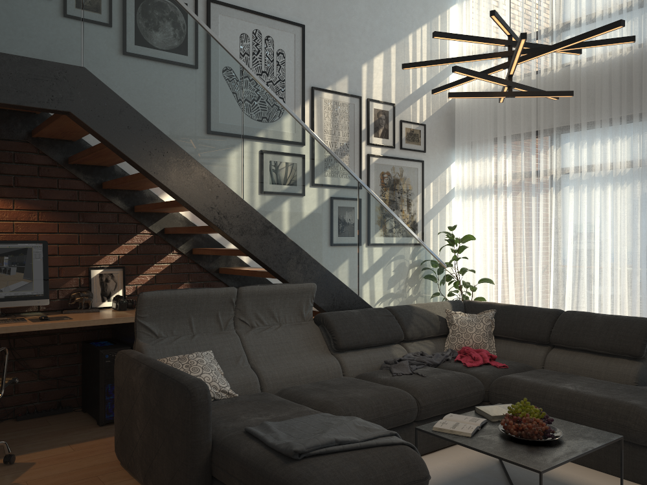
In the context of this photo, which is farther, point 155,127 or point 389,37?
point 389,37

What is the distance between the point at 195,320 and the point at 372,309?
142cm

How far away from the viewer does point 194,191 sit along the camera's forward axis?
12.1 ft

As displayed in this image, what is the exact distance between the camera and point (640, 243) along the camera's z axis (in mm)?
5313

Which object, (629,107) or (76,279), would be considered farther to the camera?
(629,107)

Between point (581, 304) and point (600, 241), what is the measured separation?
69 centimetres

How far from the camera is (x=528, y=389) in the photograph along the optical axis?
351 cm

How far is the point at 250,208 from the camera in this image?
3.93m

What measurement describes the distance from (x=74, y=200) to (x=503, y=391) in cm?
338

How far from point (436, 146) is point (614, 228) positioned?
2254 millimetres

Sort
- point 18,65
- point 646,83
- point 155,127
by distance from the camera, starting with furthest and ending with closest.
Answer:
point 646,83 → point 155,127 → point 18,65

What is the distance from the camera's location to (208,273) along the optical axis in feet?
16.6

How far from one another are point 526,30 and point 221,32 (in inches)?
132

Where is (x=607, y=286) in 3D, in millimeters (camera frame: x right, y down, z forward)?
(2724, 423, 5522)

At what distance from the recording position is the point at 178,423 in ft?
8.44

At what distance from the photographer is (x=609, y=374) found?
3.75 m

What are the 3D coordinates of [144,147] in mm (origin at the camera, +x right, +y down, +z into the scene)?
(-1084, -578, 3481)

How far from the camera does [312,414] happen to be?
2.87m

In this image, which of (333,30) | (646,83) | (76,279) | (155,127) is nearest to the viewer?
(155,127)

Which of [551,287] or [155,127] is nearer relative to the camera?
[155,127]

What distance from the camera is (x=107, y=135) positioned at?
3345 mm

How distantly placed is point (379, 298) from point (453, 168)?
2928mm

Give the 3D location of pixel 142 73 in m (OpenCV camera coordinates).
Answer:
(-1.11, -1.04, 3.51)
